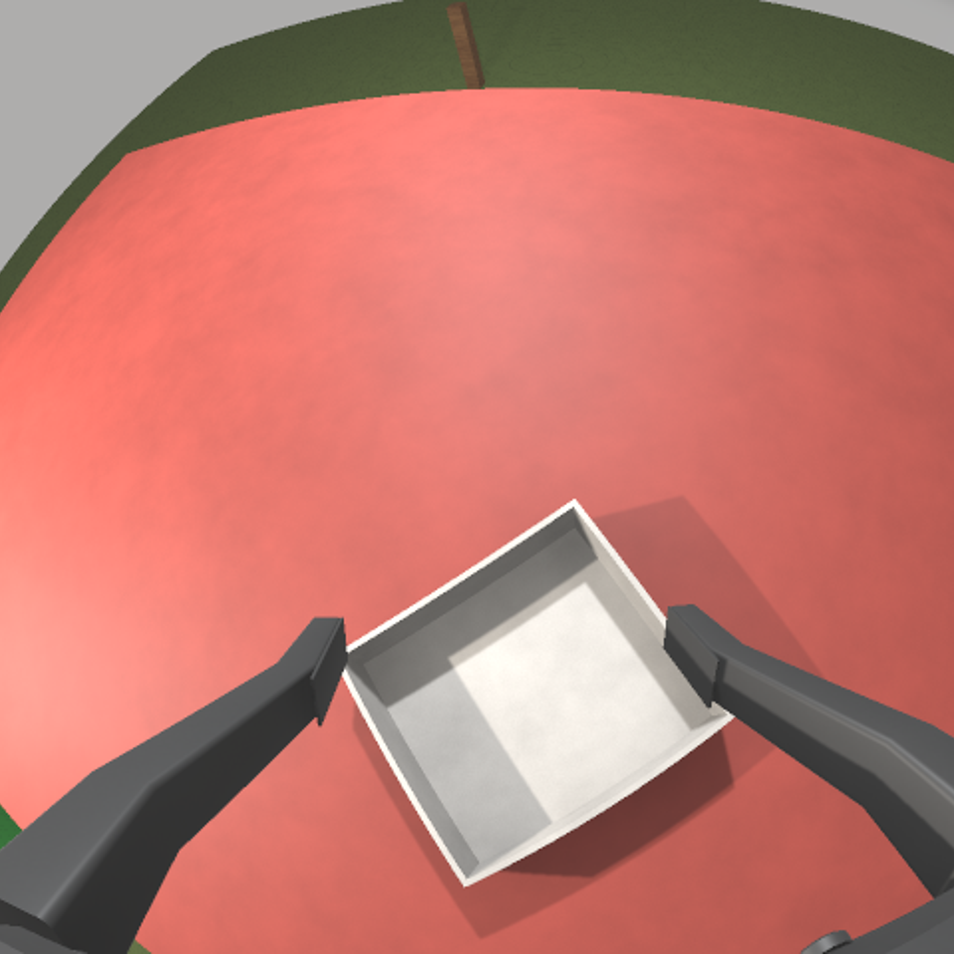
(1) Homework: given the wrist camera view, must the robot's hand move up or down to point directly at the surface at (839, 899)? Use a full sentence.
Solution: Pointing the TCP at the surface at (839, 899) means moving it in the image down.
(2) Estimate the straight-line distance from the gripper tips to the tray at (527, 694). In centimetres, please. No need to be exact. Use a full sentence.
Solution: From the end effector fingertips to the tray it is 18 cm.
(3) Distance, please: fingertips to the surface at (817, 621). In centimetres, please. No need to be exact. Use a full sentence.
Solution: The gap from the gripper tips to the surface at (817, 621) is around 24 cm.
(4) what in-plane offset gets the end effector aligned with the surface at (430, 442) in the wrist cam view
In centimetres, please. No need to be exact. Use a full sentence.
Solution: For a straight-on approach to the surface at (430, 442), shift the end effector 3 cm left and 2 cm up.
(5) Relative to my fingertips, how far to the side is the surface at (839, 899), in centimetres? No need to be exact. Use a full sentence.
Solution: Laterally, the surface at (839, 899) lies away from the gripper tips by 20 cm right.
(6) By how much should the gripper move forward to bring its tips level with the surface at (839, 899), in centimetres? No need to be exact. Use a full sentence.
Solution: Projected onto the approach axis, the distance from the fingertips to the surface at (839, 899) comes to 3 cm.
